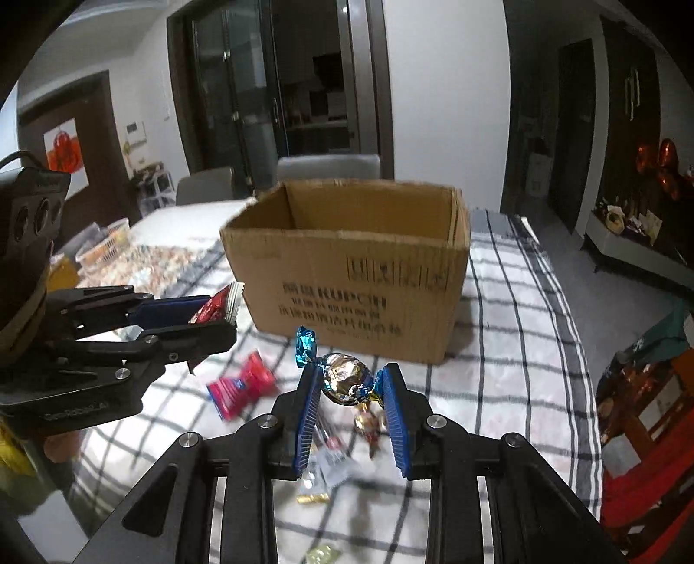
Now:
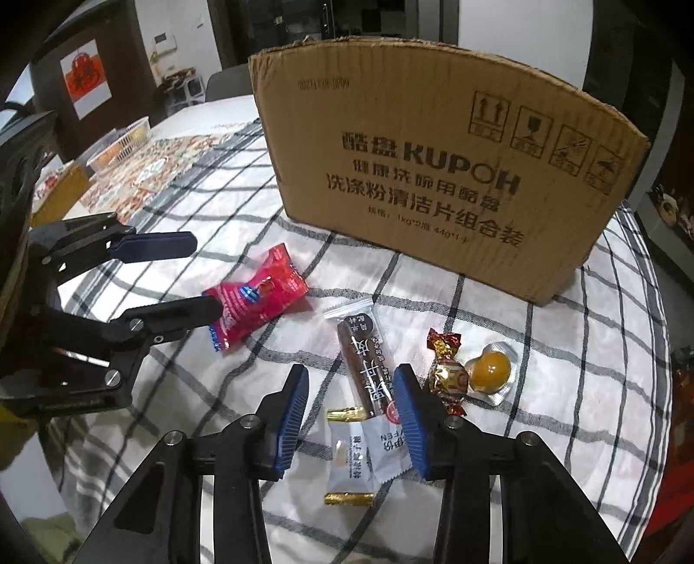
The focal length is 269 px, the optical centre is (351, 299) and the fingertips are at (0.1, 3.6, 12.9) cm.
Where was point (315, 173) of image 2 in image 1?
[271, 304]
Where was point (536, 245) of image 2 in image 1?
[411, 333]
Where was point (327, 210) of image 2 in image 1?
[282, 326]
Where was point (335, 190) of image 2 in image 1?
[285, 315]
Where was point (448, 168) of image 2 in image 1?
[344, 299]
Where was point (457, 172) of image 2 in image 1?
[350, 301]
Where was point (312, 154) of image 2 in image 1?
[267, 294]
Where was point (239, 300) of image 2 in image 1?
[234, 389]
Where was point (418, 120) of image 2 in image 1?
[321, 275]
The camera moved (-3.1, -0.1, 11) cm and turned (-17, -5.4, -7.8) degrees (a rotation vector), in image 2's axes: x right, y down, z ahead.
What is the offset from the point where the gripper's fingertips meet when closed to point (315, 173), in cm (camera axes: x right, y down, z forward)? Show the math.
Same point in image 1: (271, 304)
Lens distortion: too large to triangulate
Depth by eye ≈ 17.2 cm
Right of the camera ≈ -2.5 cm
Down from the camera ≈ -8.8 cm
From the fingertips = (right, down, depth) - fingertips = (-2.5, -8.8, 17.2) - (0.1, 3.6, 12.9) = (-2.6, -12.4, 4.3) cm
Would closing now pinch that exact spot? no
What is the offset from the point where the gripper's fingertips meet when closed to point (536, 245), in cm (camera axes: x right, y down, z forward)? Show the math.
Same point in image 1: (411, 333)
Lens distortion: too large to triangulate
Depth by eye ≈ 13.3 cm
Right of the camera ≈ 11.3 cm
Down from the camera ≈ -3.3 cm
From the fingertips = (right, down, depth) - fingertips = (11.3, -3.3, 13.3) - (0.1, 3.6, 12.9) = (11.2, -6.9, 0.4) cm
Would closing now pinch that exact spot? no
